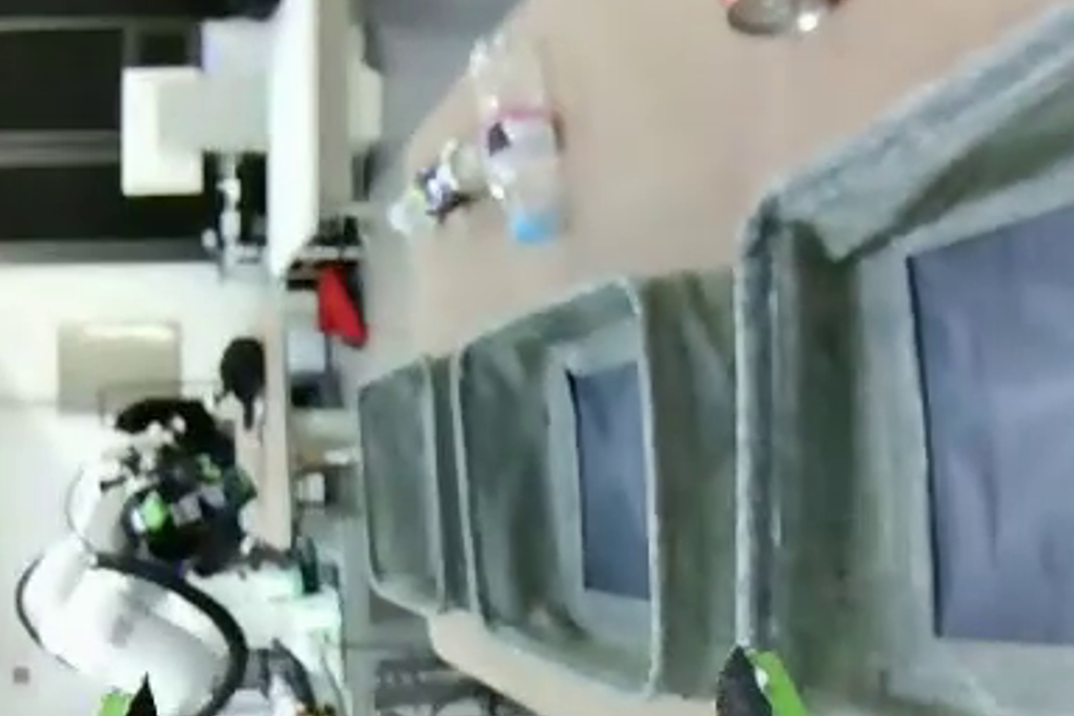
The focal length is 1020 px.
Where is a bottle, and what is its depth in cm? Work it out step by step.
Location: (521, 149)
Opposite edges: (483, 143), (558, 132)
Size in the image = √((558 - 483)² + (143 - 132)²) = 76 px
True size ≈ 5.7 cm
Depth = focal length × true size / size in the image = 1020 × 5.7 / 76 = 76.5 cm
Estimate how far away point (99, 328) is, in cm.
569.1
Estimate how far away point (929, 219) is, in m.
0.360
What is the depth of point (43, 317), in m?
5.625
